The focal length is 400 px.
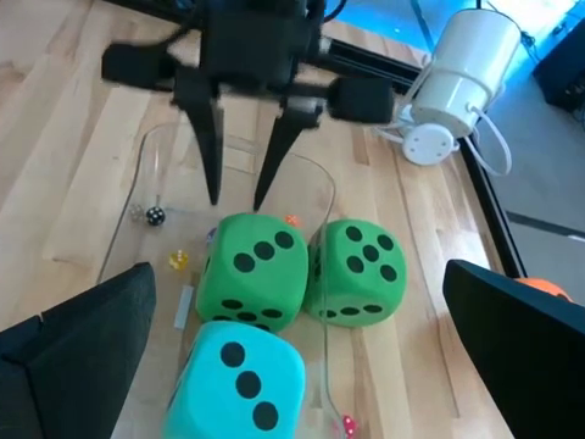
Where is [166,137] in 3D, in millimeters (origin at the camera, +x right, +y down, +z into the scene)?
(-148, -97, 460)

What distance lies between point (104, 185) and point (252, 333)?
9.07 inches

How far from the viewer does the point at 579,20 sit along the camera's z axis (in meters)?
3.136

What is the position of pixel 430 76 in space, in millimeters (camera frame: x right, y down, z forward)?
(194, -202, 567)

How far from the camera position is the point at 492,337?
9.1 centimetres

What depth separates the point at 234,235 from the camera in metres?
0.315

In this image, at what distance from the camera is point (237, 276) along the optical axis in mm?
297

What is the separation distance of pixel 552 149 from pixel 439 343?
3.011 metres

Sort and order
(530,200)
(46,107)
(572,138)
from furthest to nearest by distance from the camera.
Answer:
(572,138) > (530,200) > (46,107)

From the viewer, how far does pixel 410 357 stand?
1.345 feet

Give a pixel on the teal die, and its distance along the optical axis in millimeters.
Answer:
(239,378), 256 millimeters

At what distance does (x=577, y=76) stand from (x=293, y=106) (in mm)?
3685

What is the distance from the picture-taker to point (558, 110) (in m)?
3.300

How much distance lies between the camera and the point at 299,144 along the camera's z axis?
0.536 meters

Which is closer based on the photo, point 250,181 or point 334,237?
point 334,237

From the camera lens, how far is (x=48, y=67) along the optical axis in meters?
0.455

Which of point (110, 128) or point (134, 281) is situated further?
point (110, 128)

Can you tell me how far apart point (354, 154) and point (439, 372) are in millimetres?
298
